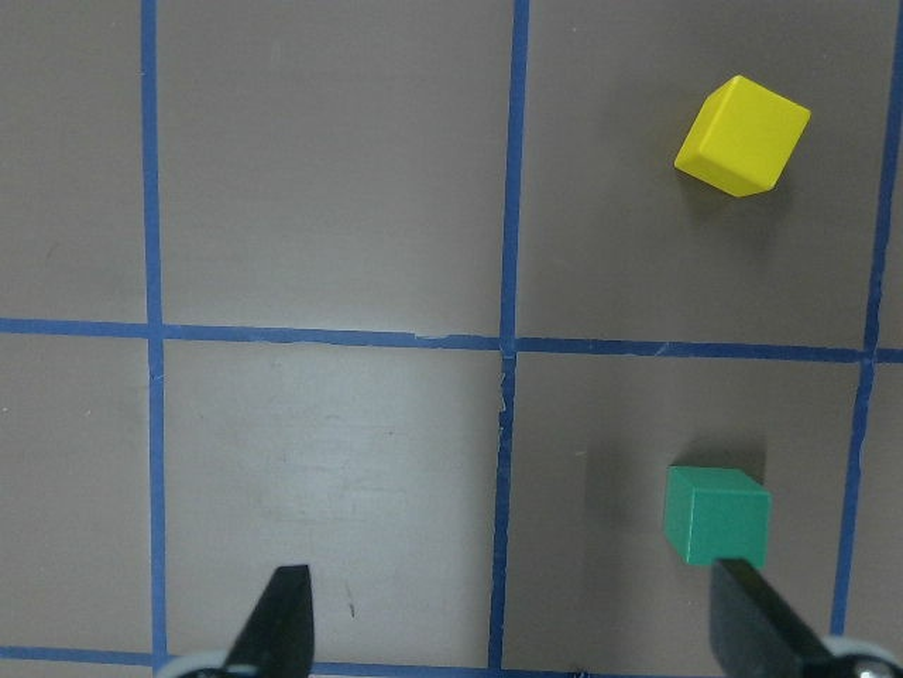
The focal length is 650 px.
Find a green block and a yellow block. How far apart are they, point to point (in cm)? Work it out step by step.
Green block: pixel (716, 507), depth ≈ 40.0 cm
Yellow block: pixel (748, 127), depth ≈ 37.5 cm
Offset in the image plane ≈ 22.4 cm
Depth offset = 40.0 − 37.5 = 2.5 cm
Distance = √(offset in the image plane² + depth offset²) = √(22.4² + 2.5²) = 22.5 cm
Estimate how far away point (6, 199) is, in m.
0.436
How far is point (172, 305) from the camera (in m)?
0.442
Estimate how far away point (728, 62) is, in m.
0.419
